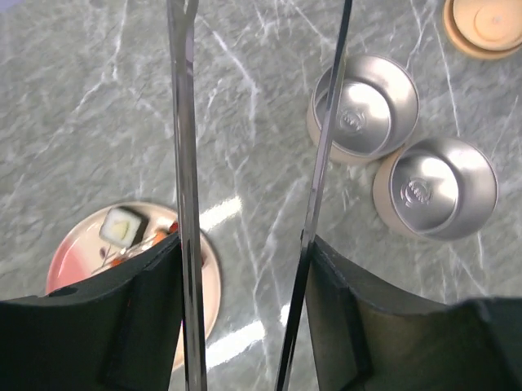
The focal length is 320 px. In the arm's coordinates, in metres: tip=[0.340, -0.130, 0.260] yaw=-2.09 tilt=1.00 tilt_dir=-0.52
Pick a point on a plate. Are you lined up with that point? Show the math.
Plate: at (80, 254)
Where the gripper would land if lowered straight down: (255, 235)
Offset right in the picture: about -0.213 m
Offset up in the picture: about -0.026 m
Picture right, in the arm's axes = (cos(yaw), sin(yaw)) = (cos(-2.09), sin(-2.09)) = (-0.496, -0.868)
Picture up, in the arm's axes = (-sin(yaw), cos(yaw)) = (0.868, -0.496)
Move = offset right * picture right + offset up * picture up = -0.213 * (-0.496, -0.868) + (-0.026) * (0.868, -0.496) = (0.083, 0.198) m
Target = tip + move = (0.340, -0.130) + (0.083, 0.198) = (0.423, 0.068) m
Distance to move = sqrt(0.083^2 + 0.198^2) = 0.215 m
Lined up (within 0.02 m)? 0.215 >= 0.02, so no
